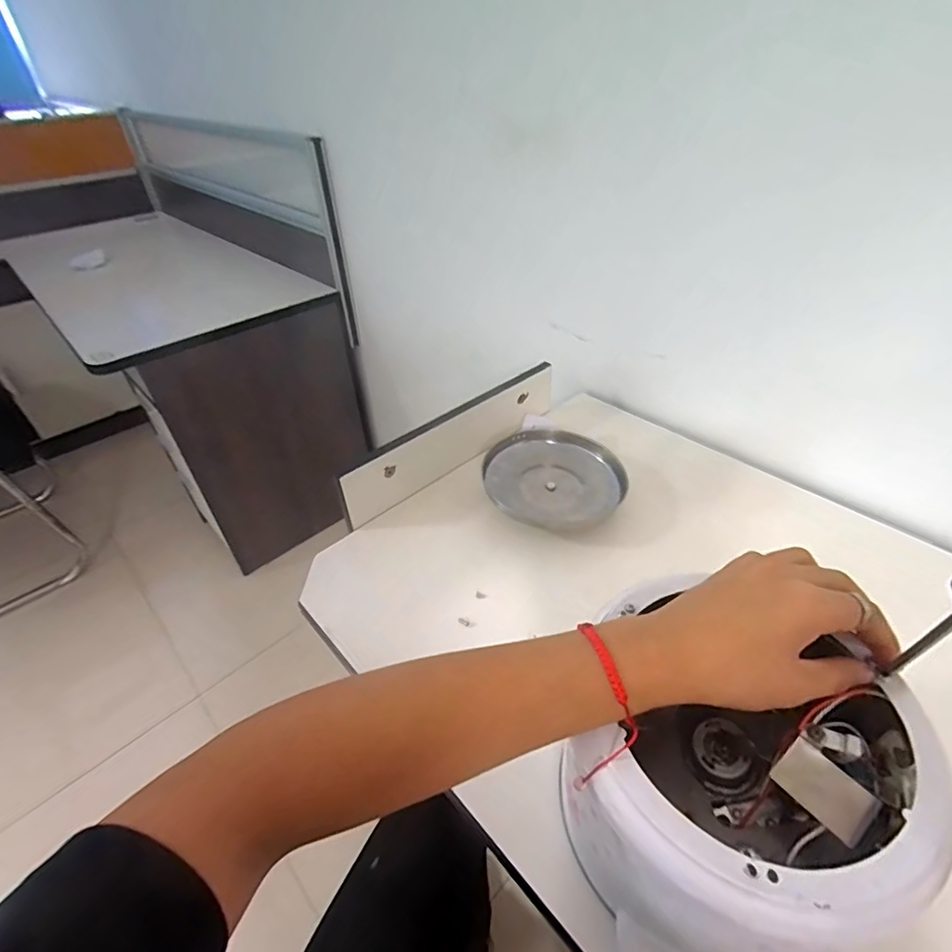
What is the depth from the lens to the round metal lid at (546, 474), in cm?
68.2
